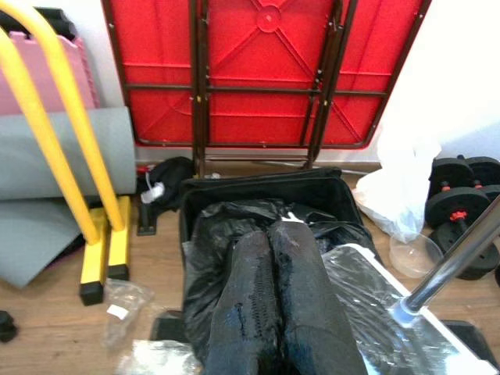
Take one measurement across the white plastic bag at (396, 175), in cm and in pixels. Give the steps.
Real span ≈ 34.6 cm
Edges: (383, 229), (406, 135)
Apparent span = sqrt((406 - 383)^2 + (229 - 135)^2) = 97 px
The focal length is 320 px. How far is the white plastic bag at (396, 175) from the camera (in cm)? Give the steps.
Depth = focal length * real span / apparent span = 320 * 34.6 / 97 = 114.1 cm
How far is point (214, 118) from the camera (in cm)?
102.2
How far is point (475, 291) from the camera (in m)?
1.01
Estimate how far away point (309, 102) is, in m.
1.01
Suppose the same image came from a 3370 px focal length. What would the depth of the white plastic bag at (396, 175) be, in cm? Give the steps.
Depth = focal length * real span / apparent span = 3370 * 34.6 / 97 = 1202.1 cm
